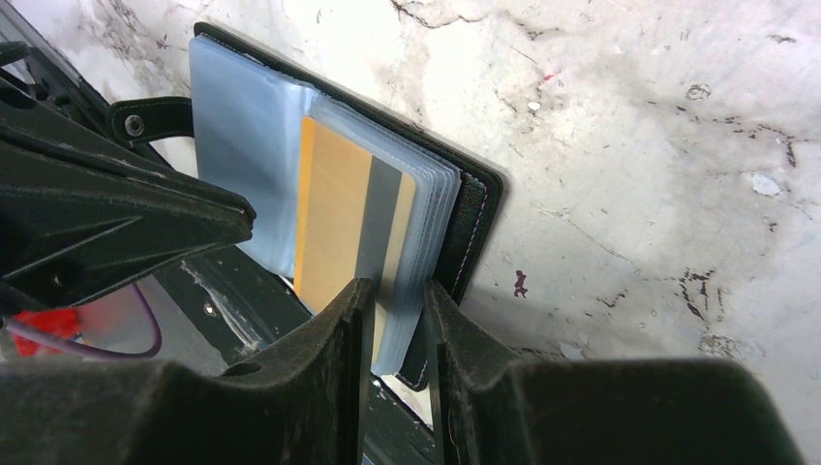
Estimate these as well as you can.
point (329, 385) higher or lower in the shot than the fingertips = lower
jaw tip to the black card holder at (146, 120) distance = 15 cm
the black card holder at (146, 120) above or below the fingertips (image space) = above
